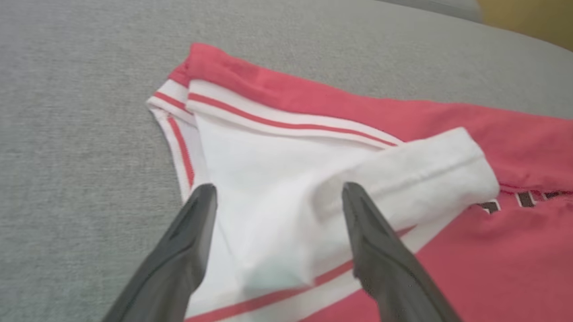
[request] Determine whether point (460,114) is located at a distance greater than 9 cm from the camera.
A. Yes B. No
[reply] A
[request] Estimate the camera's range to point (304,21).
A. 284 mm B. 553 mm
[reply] A
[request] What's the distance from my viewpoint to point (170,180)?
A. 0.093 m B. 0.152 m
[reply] B
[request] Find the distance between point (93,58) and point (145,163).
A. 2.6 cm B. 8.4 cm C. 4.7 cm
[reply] B
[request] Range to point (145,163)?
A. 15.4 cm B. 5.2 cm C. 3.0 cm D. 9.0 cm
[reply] A
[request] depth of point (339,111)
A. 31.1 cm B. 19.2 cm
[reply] B
